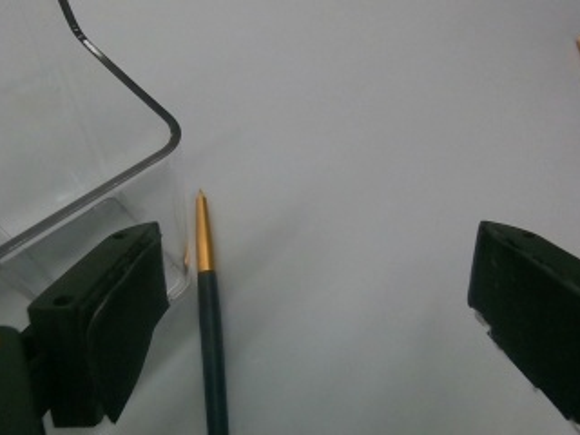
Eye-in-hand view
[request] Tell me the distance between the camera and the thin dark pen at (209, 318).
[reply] 14.6cm.
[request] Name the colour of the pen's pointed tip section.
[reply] Gold or copper
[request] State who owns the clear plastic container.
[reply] I can't tell who owns the clear container from the photo.
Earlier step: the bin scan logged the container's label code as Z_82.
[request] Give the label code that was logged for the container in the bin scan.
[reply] The label code logged for the container was Z_82.
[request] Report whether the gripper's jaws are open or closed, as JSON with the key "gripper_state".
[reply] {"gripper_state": "open"}
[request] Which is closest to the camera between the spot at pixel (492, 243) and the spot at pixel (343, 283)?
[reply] That's the spot at pixel (492, 243).
